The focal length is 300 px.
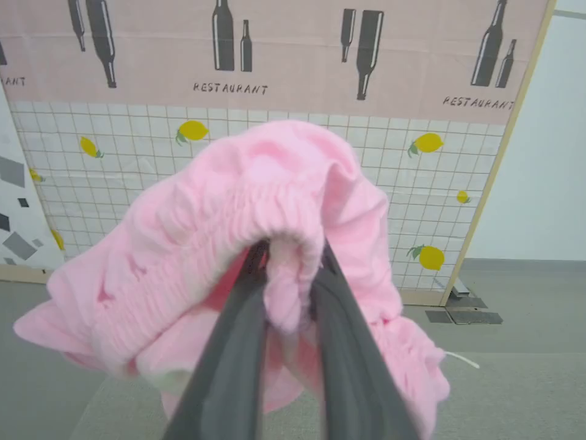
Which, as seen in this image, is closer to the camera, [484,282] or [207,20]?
[207,20]

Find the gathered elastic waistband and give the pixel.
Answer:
(208,238)

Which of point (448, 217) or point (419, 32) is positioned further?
point (448, 217)

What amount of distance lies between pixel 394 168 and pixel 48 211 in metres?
0.99

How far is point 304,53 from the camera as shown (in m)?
0.65

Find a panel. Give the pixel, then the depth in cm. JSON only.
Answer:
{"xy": [135, 159], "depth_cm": 76.5}

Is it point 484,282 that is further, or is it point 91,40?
point 484,282

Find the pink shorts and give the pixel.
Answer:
(232, 201)

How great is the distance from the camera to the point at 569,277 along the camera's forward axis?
1174 millimetres

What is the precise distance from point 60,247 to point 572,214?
1734 millimetres

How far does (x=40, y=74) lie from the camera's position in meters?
0.65

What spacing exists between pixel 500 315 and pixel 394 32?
933mm

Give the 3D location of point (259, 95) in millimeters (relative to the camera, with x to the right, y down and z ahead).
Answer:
(-80, -295, 694)

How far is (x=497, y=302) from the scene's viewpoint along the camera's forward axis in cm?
106.0

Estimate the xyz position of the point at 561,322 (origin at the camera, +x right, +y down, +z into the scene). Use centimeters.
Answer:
(87.1, 33.5, 98.9)

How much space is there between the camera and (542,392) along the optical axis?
410mm

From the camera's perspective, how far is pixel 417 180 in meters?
0.81

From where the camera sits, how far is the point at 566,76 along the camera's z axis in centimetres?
84.0

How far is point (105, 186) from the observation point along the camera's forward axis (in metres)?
0.80

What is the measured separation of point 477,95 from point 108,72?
860 mm
